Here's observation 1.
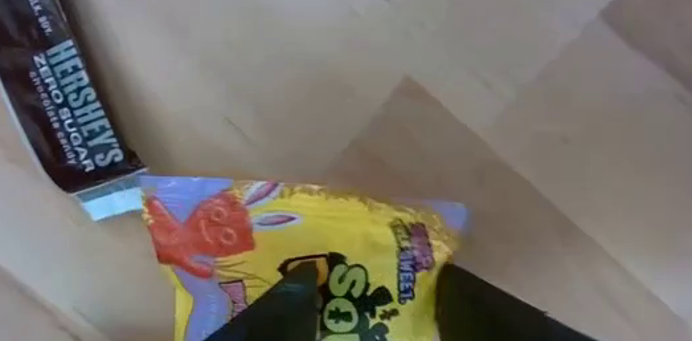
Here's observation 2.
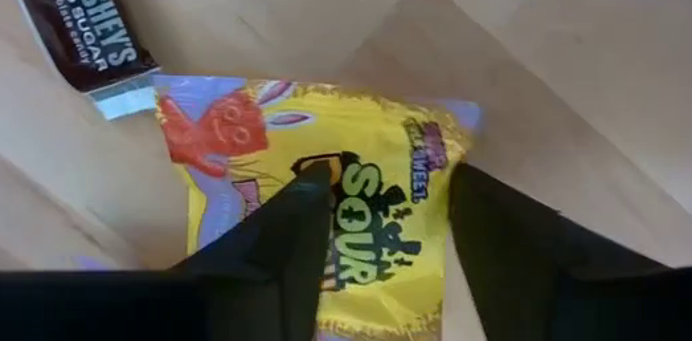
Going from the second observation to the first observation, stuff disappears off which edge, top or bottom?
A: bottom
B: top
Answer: A
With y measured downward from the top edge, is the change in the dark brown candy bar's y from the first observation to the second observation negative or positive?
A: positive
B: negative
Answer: B
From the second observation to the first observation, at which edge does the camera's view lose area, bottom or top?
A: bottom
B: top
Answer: A
